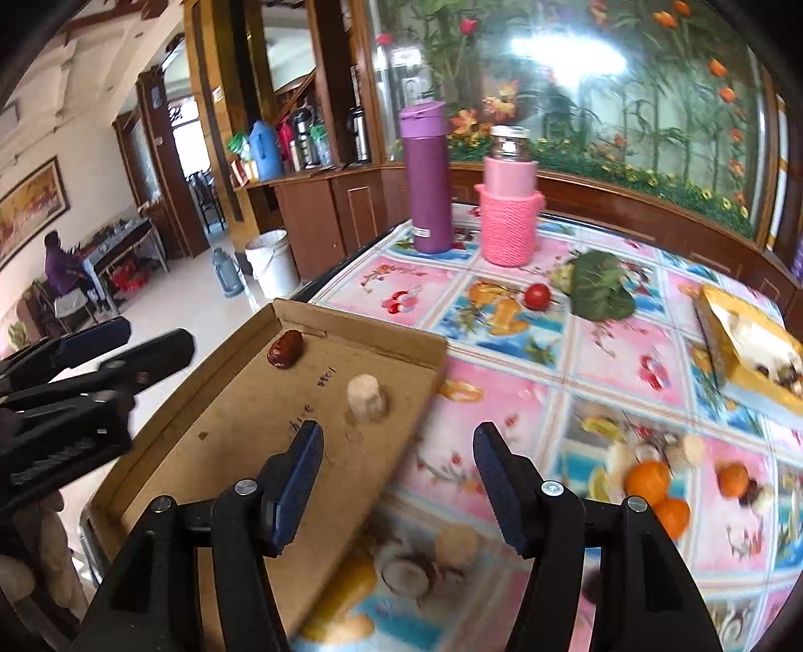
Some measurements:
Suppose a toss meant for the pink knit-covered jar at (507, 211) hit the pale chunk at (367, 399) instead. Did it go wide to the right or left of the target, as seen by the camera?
left
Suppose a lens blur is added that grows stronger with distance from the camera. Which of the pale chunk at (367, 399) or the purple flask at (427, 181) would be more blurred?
the purple flask
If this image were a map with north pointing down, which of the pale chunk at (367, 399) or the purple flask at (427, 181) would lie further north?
the pale chunk
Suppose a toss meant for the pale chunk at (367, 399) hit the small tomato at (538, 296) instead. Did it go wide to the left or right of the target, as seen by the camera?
right
